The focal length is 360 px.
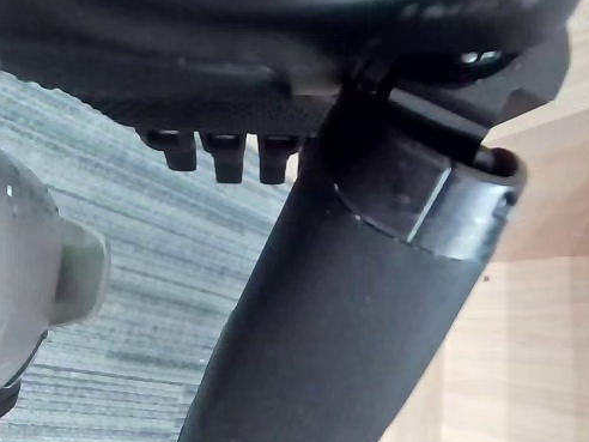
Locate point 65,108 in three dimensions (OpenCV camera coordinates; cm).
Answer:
(-27.1, -13.3, 41.7)

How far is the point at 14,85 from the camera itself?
38.8 centimetres

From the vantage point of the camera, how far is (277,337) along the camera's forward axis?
51 mm

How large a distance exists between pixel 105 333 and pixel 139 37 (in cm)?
43.9

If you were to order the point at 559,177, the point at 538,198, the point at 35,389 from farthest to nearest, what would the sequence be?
the point at 538,198
the point at 559,177
the point at 35,389

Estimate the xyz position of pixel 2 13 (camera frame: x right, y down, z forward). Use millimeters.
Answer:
(-33, -24, 40)

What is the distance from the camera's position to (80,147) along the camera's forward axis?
0.420 m

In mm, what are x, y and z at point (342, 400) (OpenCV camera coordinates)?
(7, 26, 51)

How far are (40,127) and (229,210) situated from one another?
24.8cm

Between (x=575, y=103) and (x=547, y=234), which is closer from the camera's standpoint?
(x=575, y=103)

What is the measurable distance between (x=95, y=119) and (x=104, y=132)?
1.8cm

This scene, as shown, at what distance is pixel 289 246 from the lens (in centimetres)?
5.1

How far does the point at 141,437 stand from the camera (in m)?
0.404

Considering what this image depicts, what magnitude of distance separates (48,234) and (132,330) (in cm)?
36.7

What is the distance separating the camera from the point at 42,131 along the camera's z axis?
1.307ft

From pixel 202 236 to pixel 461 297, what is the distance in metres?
0.472

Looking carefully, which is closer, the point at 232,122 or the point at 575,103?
the point at 232,122

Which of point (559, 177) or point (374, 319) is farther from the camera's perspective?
point (559, 177)

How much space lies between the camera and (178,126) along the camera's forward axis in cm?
8.5

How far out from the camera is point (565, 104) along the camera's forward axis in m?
0.311

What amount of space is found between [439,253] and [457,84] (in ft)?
0.072

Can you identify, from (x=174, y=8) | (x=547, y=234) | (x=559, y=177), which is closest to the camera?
(x=174, y=8)

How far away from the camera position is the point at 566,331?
543 millimetres
